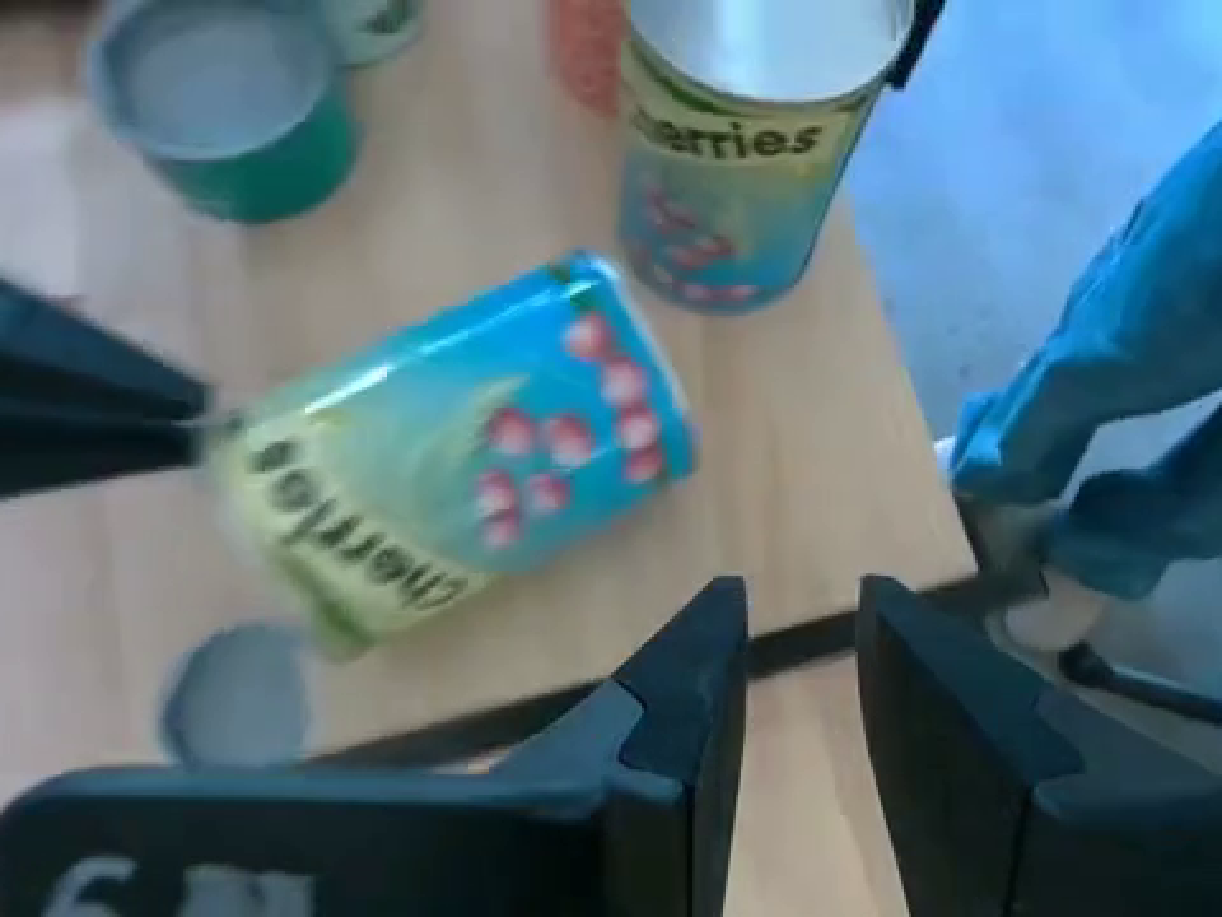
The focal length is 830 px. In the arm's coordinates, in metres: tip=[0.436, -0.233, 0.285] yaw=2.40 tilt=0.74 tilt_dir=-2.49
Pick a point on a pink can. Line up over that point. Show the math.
Pink can: at (574, 54)
Going straight down, the gripper lands at: (686, 707)
Offset right in the image ≈ -0.043 m
Offset up in the image ≈ 0.201 m
Image right, in the arm's axes = (cos(yaw), sin(yaw)) = (cos(2.40), sin(2.40)) = (-0.737, 0.675)
Image up, in the arm's axes = (-sin(yaw), cos(yaw)) = (-0.675, -0.737)
Move = offset right × image right + offset up × image up = -0.043 × (-0.737, 0.675) + 0.201 × (-0.675, -0.737) = (-0.104, -0.177) m
New position = tip + move = (0.436, -0.233) + (-0.104, -0.177) = (0.332, -0.410) m
Length of the move = √((-0.104)² + (-0.177)²) = 0.205 m
Lined up before the move (within 0.02 m)? 0.205 ≥ 0.02, so no
